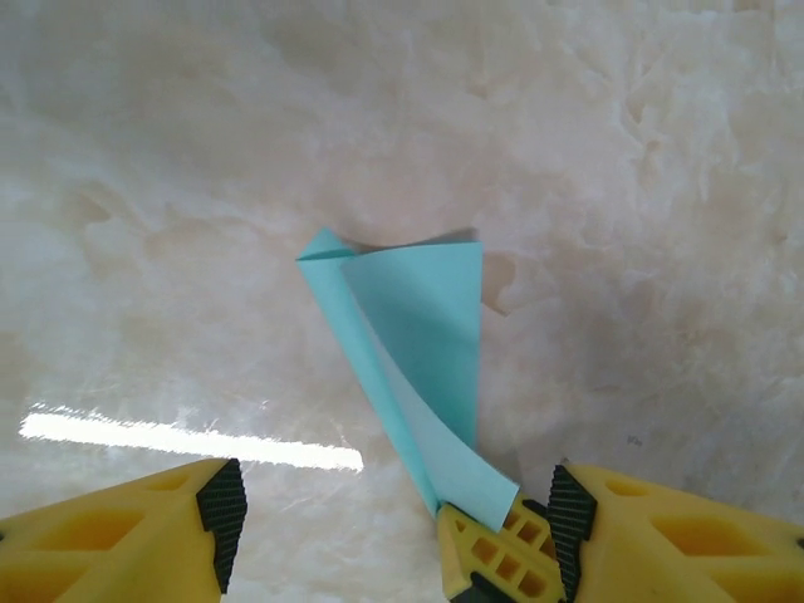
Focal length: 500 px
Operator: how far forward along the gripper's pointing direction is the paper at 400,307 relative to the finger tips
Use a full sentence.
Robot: Looking down the gripper's axis, the fingertips are behind the paper at 400,307 by 0.115 m.
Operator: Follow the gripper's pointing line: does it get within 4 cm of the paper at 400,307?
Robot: yes
